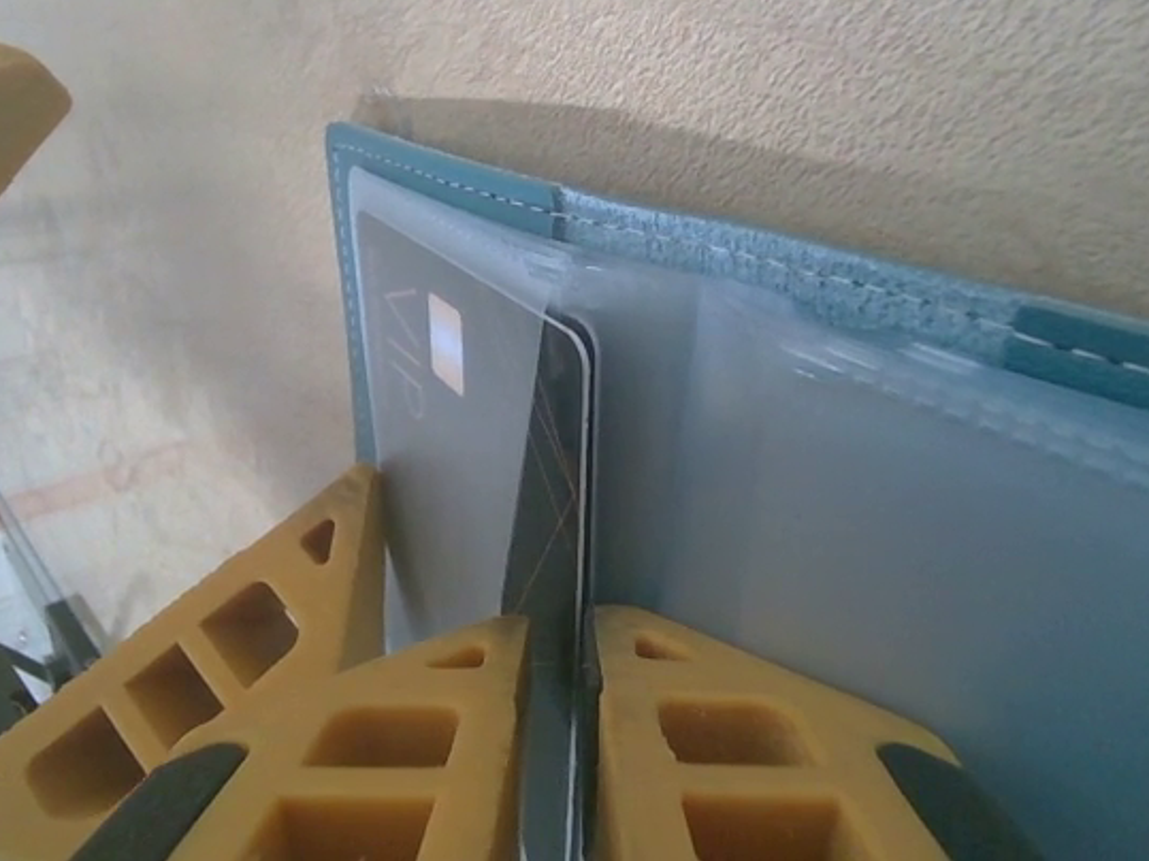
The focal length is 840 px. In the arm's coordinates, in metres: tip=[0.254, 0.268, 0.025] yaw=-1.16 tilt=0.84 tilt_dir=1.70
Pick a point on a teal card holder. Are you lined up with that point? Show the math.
Teal card holder: pixel (455, 182)
Where the gripper would land if lowered vertically: (569, 645)
Error right in the image ≈ -0.028 m
Error up in the image ≈ 0.049 m
Image right, in the arm's axes = (cos(yaw), sin(yaw)) = (cos(-1.16), sin(-1.16)) = (0.399, -0.917)
Image up, in the arm's axes = (-sin(yaw), cos(yaw)) = (0.917, 0.399)
Move = error right × image right + error up × image up = -0.028 × (0.399, -0.917) + 0.049 × (0.917, 0.399) = (0.034, 0.045) m
Target = tip + move = (0.254, 0.268) + (0.034, 0.045) = (0.288, 0.313) m
Length of the move = √(0.034² + 0.045²) = 0.056 m
Lined up (within 0.02 m)? 0.056 ≥ 0.02, so no
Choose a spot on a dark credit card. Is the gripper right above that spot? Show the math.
Dark credit card: pixel (553, 459)
Where the gripper would land if lowered vertically: (569, 645)
Error right in the image ≈ -0.004 m
Error up in the image ≈ 0.020 m
Image right, in the arm's axes = (cos(yaw), sin(yaw)) = (cos(-1.16), sin(-1.16)) = (0.399, -0.917)
Image up, in the arm's axes = (-sin(yaw), cos(yaw)) = (0.917, 0.399)
Move = error right × image right + error up × image up = -0.004 × (0.399, -0.917) + 0.020 × (0.917, 0.399) = (0.017, 0.012) m
Target = tip + move = (0.254, 0.268) + (0.017, 0.012) = (0.271, 0.280) m
Length of the move = √(0.017² + 0.012²) = 0.021 m
Lined up (within 0.02 m)? 0.021 ≥ 0.02, so no
